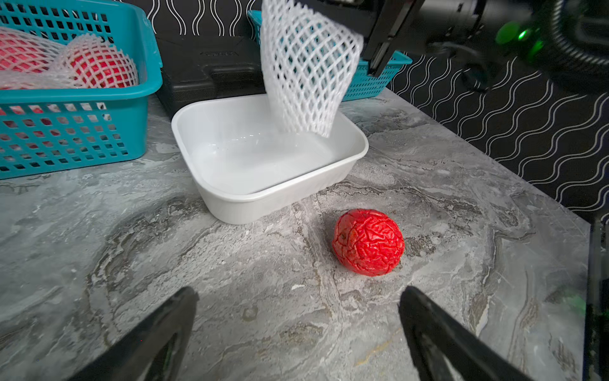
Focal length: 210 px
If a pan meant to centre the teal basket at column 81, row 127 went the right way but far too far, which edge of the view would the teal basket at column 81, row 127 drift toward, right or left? right
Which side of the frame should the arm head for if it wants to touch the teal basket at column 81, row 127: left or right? left
